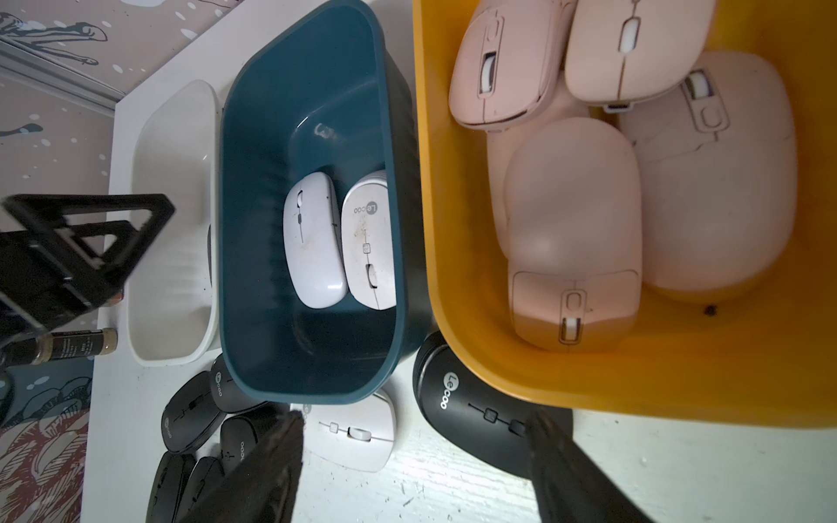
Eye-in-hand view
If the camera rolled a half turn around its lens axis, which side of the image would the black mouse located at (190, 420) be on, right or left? Right.
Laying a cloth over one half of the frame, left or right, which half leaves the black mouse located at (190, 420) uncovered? Right.
